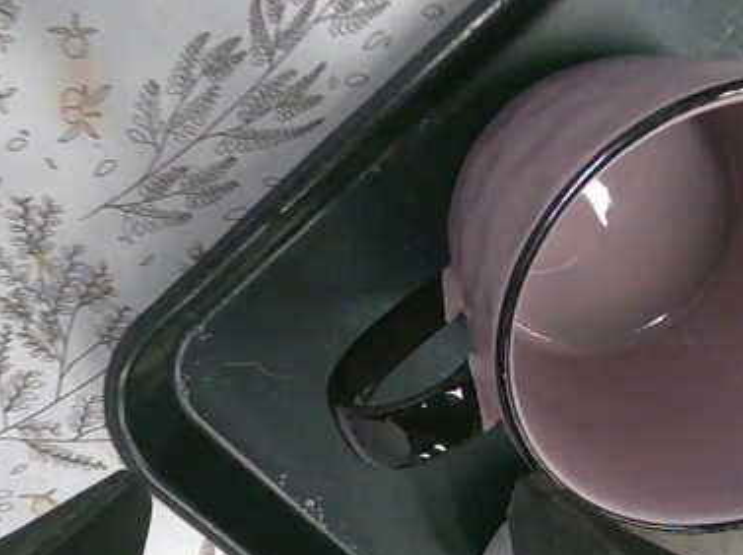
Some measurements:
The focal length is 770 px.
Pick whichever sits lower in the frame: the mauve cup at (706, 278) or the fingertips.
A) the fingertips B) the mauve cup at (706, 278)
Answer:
A
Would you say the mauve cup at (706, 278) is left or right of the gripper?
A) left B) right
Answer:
B
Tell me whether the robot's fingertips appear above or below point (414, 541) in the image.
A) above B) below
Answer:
A
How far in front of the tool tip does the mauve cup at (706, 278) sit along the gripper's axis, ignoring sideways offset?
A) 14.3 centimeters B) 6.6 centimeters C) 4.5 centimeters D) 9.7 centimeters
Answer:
B
